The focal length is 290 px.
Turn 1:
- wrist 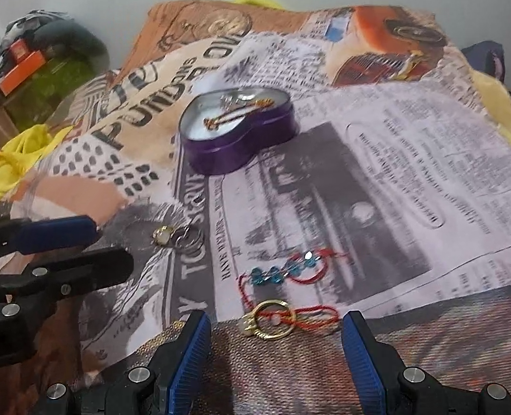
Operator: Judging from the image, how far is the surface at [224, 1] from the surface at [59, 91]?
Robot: Estimated: 118.3 cm.
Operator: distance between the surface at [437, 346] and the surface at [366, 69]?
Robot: Somewhere around 32.9 cm.
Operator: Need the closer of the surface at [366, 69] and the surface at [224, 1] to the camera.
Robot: That's the surface at [366, 69].
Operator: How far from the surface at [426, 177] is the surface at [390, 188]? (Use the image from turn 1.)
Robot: The distance is about 3.7 cm.
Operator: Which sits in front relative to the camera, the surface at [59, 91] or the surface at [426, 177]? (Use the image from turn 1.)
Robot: The surface at [426, 177] is nearer the lens.
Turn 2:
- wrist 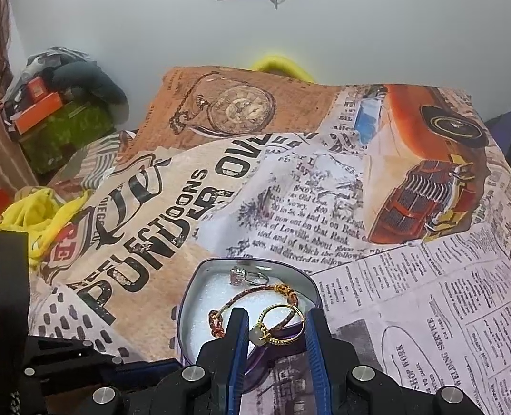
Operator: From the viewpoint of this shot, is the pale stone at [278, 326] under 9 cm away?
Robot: No
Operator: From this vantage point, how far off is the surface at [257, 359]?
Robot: It's roughly 16.2 cm from the lens.
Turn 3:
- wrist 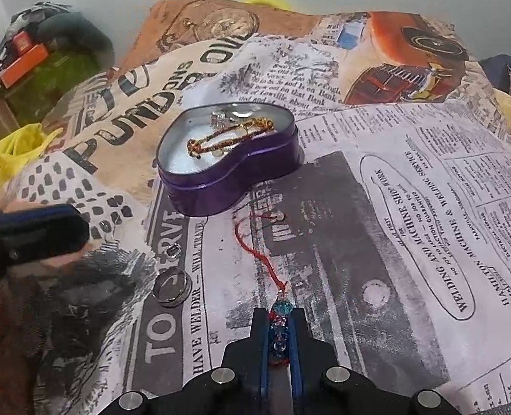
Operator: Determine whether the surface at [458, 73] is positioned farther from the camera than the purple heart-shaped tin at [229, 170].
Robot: Yes
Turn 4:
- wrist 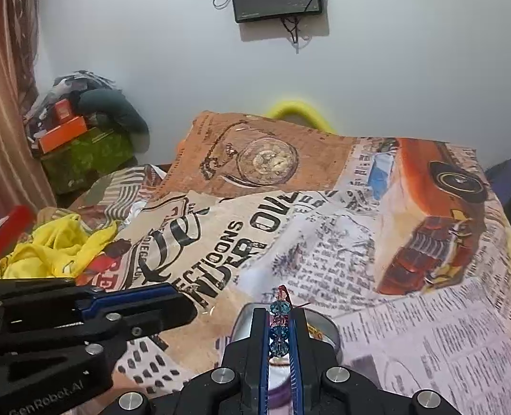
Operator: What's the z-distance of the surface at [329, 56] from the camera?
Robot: Roughly 119.7 cm.
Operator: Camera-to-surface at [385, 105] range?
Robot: Maybe 123.2 cm.
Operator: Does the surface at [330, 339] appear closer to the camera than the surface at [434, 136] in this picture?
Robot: Yes
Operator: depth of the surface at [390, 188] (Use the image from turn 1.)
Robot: Roughly 17.8 cm.
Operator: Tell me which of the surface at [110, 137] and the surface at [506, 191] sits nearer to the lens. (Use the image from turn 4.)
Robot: The surface at [506, 191] is in front.
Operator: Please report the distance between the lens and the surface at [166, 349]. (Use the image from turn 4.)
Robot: 24.7 cm from the camera.
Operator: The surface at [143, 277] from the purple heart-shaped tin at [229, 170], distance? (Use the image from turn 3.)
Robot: They're about 8.2 cm apart.
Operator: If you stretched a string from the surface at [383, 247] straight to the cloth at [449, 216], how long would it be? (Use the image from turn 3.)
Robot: 5.5 cm or so.
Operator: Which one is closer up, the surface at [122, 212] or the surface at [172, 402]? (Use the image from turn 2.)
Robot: The nearer one is the surface at [172, 402].
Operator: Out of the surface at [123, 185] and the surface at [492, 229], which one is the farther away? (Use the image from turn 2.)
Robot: The surface at [123, 185] is the farther one.
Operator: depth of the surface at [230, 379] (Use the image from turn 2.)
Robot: The camera is 7.4 cm from the surface at [230, 379].
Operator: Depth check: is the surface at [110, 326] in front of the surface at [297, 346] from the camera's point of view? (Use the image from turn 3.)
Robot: No
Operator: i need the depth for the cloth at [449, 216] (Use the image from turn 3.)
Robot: The camera is 14.9 cm from the cloth at [449, 216].
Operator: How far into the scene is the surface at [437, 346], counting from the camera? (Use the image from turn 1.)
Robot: I'd say 10.6 cm.
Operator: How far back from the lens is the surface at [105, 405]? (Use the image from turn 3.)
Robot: Around 9.4 cm.
